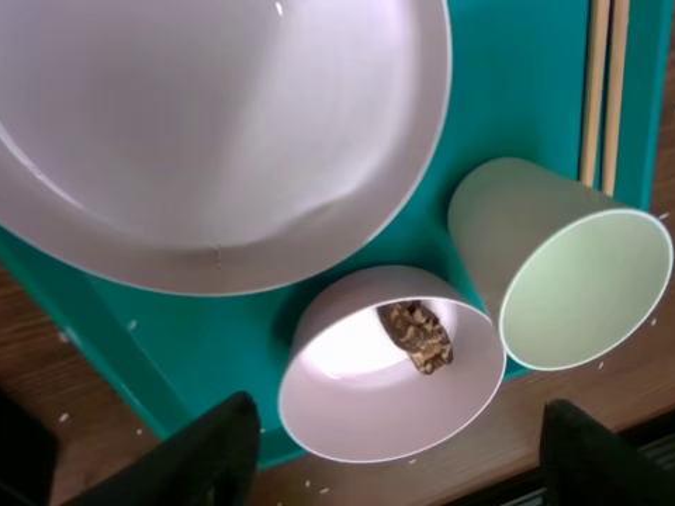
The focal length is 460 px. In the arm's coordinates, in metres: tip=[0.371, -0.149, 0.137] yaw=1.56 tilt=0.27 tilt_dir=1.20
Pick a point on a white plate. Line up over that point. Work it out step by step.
White plate: pixel (196, 138)
Where the gripper would land: (325, 175)
Gap right in the image ≈ -0.051 m
Gap up in the image ≈ 0.020 m
Image right, in the arm's axes = (cos(yaw), sin(yaw)) = (cos(1.56), sin(1.56)) = (0.011, 1.000)
Image up, in the arm's axes = (-sin(yaw), cos(yaw)) = (-1.000, 0.011)
Move = gap right · image right + gap up · image up = -0.051 · (0.011, 1.000) + 0.020 · (-1.000, 0.011) = (-0.021, -0.051) m
Goal = tip + move = (0.371, -0.149) + (-0.021, -0.051) = (0.350, -0.200) m
Distance to move = √((-0.021)² + (-0.051)²) = 0.055 m
Already lined up (within 0.02 m)? 0.055 ≥ 0.02, so no
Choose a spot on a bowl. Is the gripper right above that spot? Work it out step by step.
Bowl: pixel (367, 412)
Where the gripper would land: (325, 175)
Gap right in the image ≈ 0.012 m
Gap up in the image ≈ -0.142 m
Image right, in the arm's axes = (cos(yaw), sin(yaw)) = (cos(1.56), sin(1.56)) = (0.011, 1.000)
Image up, in the arm's axes = (-sin(yaw), cos(yaw)) = (-1.000, 0.011)
Move = gap right · image right + gap up · image up = 0.012 · (0.011, 1.000) + (-0.142) · (-1.000, 0.011) = (0.142, 0.010) m
Goal = tip + move = (0.371, -0.149) + (0.142, 0.010) = (0.513, -0.139) m
Distance to move = √(0.142² + 0.010²) = 0.142 m
Lined up (within 0.02 m)? 0.142 ≥ 0.02, so no
